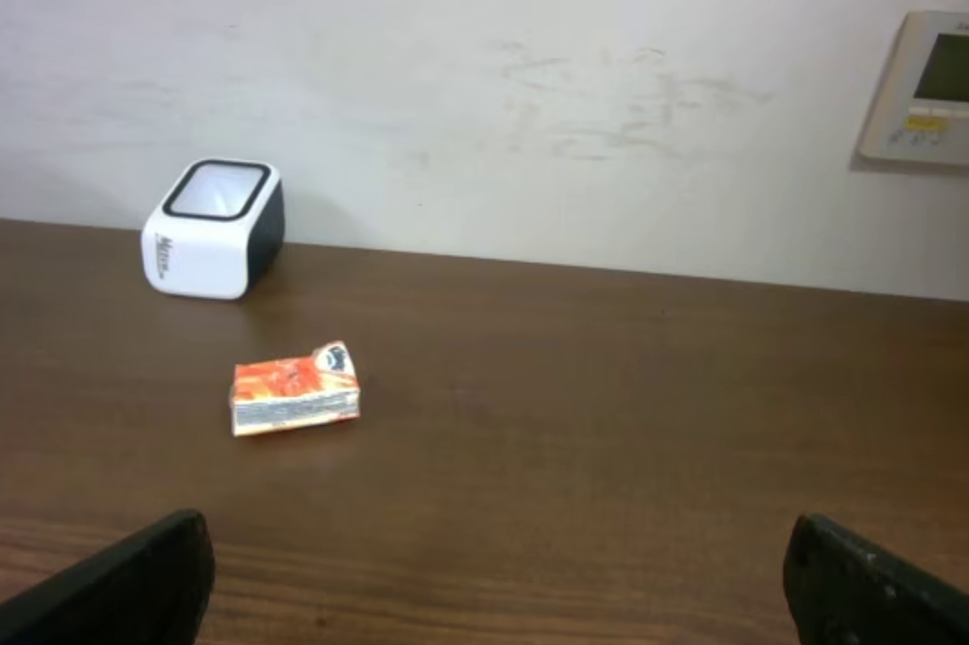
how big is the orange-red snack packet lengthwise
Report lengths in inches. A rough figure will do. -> 3
